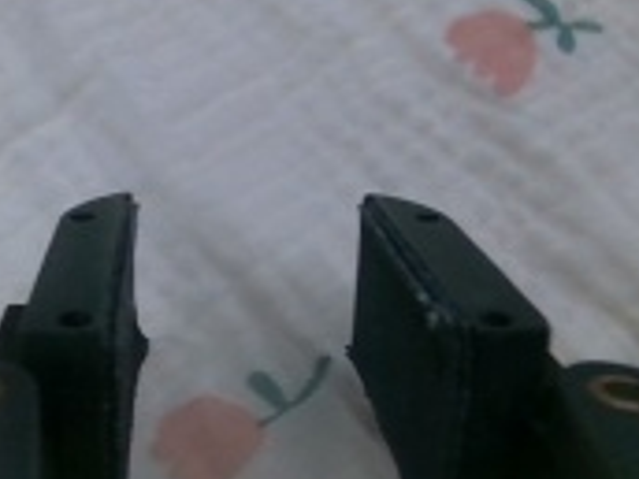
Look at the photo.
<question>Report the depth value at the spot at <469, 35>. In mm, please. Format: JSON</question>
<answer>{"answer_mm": 148}</answer>
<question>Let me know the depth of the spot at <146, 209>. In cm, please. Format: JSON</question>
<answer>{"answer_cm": 12.9}</answer>
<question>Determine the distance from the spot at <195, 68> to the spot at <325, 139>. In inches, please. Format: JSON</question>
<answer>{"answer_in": 1.0}</answer>
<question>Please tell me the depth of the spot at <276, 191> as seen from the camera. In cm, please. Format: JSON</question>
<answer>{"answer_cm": 13.2}</answer>
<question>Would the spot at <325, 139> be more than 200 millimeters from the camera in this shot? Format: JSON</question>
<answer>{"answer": false}</answer>
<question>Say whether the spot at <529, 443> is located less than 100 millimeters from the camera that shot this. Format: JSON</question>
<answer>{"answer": true}</answer>
